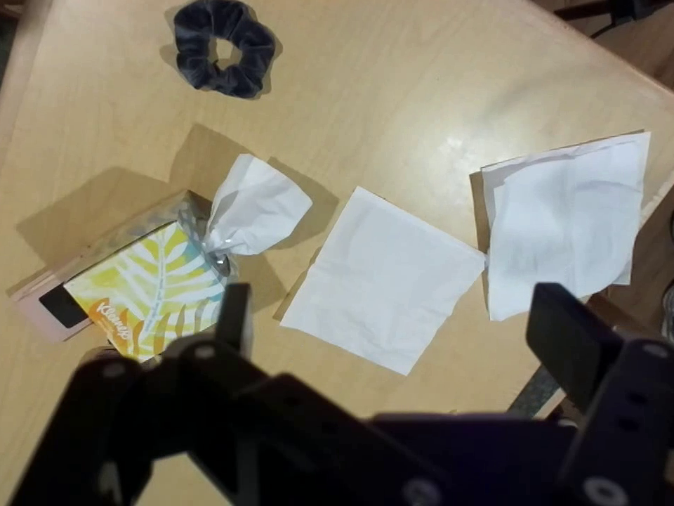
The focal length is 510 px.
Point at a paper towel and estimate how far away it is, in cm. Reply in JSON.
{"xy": [382, 282], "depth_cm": 65.5}
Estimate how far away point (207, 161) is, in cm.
57.6
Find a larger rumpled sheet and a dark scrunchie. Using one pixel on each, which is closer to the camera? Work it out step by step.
Larger rumpled sheet: at (569, 225), depth: about 64.0 cm
Dark scrunchie: at (253, 53), depth: about 52.1 cm
Compare the depths: 52.1 < 64.0
Closer to the camera: dark scrunchie
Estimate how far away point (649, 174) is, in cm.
63.3
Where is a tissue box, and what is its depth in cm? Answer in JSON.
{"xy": [154, 288], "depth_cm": 50.6}
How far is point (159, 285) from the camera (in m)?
0.505
